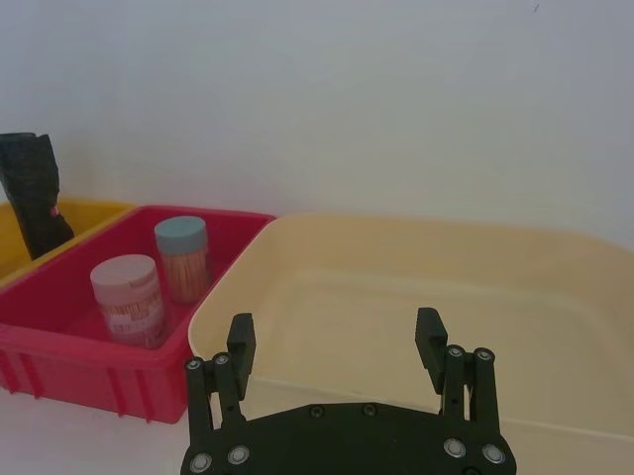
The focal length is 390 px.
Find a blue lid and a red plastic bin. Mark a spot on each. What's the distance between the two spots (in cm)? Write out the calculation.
Blue lid: at (181, 236), depth ≈ 37.5 cm
Red plastic bin: at (109, 370), depth ≈ 26.0 cm
Offset across the image ≈ 9.1 cm
Depth offset = 37.5 - 26.0 = 11.5 cm
Distance = √(offset across the image² + depth offset²) = √(9.1² + 11.5²) = 14.7 cm
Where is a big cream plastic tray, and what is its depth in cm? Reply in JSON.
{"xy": [396, 227], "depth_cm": 42.4}
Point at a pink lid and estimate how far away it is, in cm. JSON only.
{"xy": [128, 298], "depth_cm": 30.6}
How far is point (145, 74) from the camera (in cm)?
43.1
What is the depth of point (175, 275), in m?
0.39
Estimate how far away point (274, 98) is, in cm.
41.2
